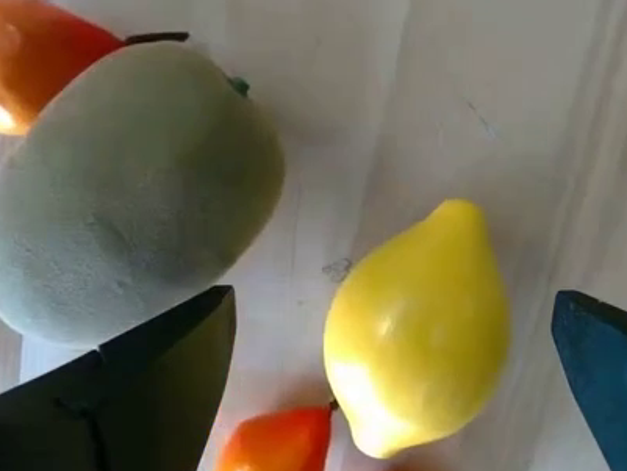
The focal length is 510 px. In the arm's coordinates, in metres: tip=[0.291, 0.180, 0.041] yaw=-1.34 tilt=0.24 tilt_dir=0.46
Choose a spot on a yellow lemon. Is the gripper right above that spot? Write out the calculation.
Yellow lemon: pixel (418, 327)
Spot straight below the gripper: (396, 320)
Gap right in the picture ≈ 0.005 m
Gap up in the picture ≈ -0.002 m
Picture right, in the arm's axes = (cos(yaw), sin(yaw)) = (cos(-1.34), sin(-1.34)) = (0.229, -0.973)
Picture up, in the arm's axes = (-sin(yaw), cos(yaw)) = (0.973, 0.229)
Move = gap right × picture right + gap up × picture up = 0.005 × (0.229, -0.973) + (-0.002) × (0.973, 0.229) = (-0.001, -0.005) m
Target = tip + move = (0.291, 0.180) + (-0.001, -0.005) = (0.290, 0.175) m
Length of the move = √((-0.001)² + (-0.005)²) = 0.005 m
Lined up (within 0.02 m)? 0.005 < 0.02, so yes
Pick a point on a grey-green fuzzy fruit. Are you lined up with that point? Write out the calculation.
Grey-green fuzzy fruit: pixel (128, 215)
Spot straight below the gripper: (396, 320)
Gap right in the picture ≈ -0.050 m
Gap up in the picture ≈ 0.024 m
Picture right, in the arm's axes = (cos(yaw), sin(yaw)) = (cos(-1.34), sin(-1.34)) = (0.229, -0.973)
Picture up, in the arm's axes = (-sin(yaw), cos(yaw)) = (0.973, 0.229)
Move = gap right × picture right + gap up × picture up = -0.050 × (0.229, -0.973) + 0.024 × (0.973, 0.229) = (0.012, 0.054) m
Target = tip + move = (0.291, 0.180) + (0.012, 0.054) = (0.303, 0.234) m
Length of the move = √(0.012² + 0.054²) = 0.055 m
Lined up (within 0.02 m)? 0.055 ≥ 0.02, so no
